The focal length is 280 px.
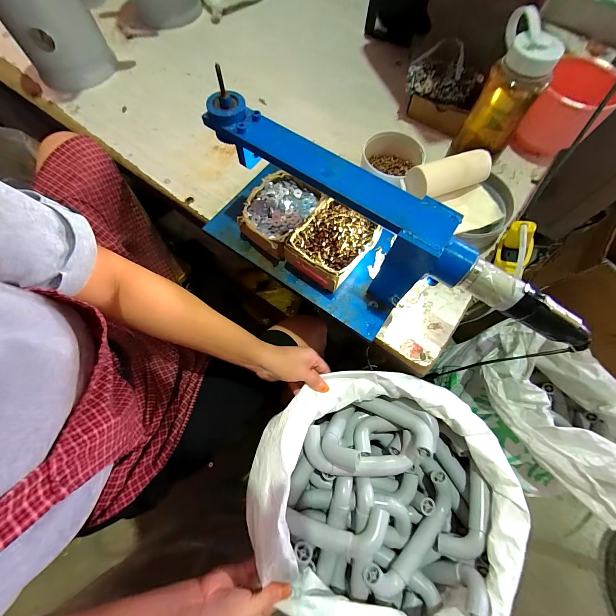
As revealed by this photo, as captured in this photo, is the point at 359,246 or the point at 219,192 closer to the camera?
the point at 359,246

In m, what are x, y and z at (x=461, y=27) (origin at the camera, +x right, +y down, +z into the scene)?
(0.323, -0.587, 0.597)

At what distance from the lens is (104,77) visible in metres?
0.658

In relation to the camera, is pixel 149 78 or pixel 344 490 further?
pixel 149 78

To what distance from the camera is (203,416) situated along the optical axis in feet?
1.905

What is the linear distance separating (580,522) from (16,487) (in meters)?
1.469

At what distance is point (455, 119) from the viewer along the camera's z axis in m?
0.598

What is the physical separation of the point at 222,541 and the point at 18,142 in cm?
101.7

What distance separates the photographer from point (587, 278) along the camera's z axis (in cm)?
62.7

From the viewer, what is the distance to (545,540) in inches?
36.94

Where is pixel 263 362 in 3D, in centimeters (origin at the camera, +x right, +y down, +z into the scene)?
(-6.3, 7.9, 40.8)

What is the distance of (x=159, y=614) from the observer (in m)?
0.326

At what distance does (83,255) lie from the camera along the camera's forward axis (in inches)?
11.31

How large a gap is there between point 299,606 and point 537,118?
88.4 cm

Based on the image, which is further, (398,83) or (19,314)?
(398,83)

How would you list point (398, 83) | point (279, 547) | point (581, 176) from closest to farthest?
1. point (279, 547)
2. point (398, 83)
3. point (581, 176)

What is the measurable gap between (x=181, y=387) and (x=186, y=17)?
989 mm

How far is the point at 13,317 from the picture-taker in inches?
7.96

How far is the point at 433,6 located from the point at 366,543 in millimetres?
949

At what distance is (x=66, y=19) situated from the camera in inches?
22.02

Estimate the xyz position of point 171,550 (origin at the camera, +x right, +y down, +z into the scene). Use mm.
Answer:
(-231, 409, 480)

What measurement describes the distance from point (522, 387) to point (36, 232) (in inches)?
29.34

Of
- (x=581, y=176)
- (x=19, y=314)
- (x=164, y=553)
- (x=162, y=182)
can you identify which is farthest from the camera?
(x=581, y=176)
